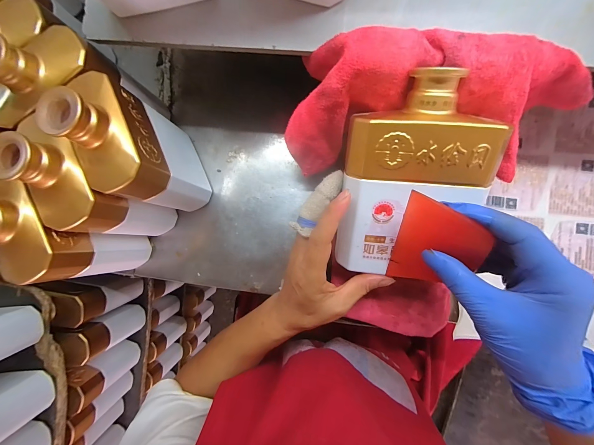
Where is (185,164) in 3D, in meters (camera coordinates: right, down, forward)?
(-0.134, -0.070, 0.308)

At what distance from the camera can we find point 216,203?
1.135ft

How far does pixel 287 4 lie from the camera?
0.737 ft

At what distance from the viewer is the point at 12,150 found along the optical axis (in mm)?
203

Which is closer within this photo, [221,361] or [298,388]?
[298,388]

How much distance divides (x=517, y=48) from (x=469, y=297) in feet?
0.568

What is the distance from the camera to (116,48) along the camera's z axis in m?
0.358

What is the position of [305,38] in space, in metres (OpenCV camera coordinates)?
(0.008, -0.163, 0.228)

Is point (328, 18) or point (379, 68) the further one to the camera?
point (328, 18)

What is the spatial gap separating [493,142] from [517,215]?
0.194 metres

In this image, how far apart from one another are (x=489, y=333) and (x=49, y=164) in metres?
0.354

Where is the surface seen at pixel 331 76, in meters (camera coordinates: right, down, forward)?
(0.027, -0.116, 0.204)

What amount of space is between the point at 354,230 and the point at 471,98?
0.135 metres

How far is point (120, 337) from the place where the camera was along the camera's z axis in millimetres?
468

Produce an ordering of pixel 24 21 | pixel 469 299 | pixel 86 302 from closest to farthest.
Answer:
pixel 469 299
pixel 24 21
pixel 86 302

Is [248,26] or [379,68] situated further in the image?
[248,26]

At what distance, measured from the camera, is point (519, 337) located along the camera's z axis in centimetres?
16.1

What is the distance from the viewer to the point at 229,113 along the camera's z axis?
1.154ft

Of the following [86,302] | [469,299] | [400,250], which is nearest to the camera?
[469,299]

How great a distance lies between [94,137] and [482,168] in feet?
0.988

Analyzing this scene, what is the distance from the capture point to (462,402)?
2.602 ft

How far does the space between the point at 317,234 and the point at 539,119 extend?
12.67 inches

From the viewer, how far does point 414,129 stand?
178 millimetres
